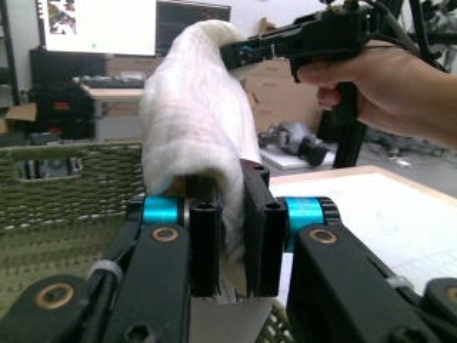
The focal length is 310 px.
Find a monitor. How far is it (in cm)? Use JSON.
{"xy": [100, 26], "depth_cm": 160.1}
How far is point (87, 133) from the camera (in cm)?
272.5
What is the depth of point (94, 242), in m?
0.406
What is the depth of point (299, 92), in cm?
315.9
